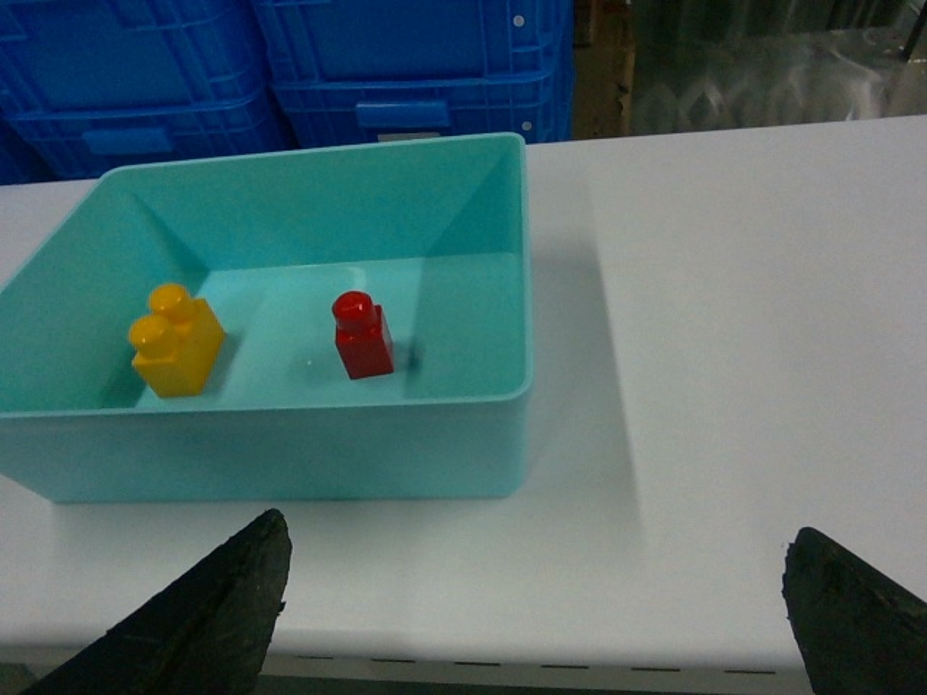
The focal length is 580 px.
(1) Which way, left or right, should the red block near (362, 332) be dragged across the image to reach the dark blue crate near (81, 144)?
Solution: Left.
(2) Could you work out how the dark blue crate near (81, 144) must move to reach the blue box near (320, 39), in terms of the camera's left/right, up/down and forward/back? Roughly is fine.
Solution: Right by 0.30 m, up by 0.08 m and back by 0.09 m.
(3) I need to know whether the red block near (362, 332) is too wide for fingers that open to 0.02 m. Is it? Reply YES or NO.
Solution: YES.
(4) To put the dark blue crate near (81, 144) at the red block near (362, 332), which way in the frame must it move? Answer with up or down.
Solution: Down.
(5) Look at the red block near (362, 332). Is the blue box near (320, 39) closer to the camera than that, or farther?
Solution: Farther.
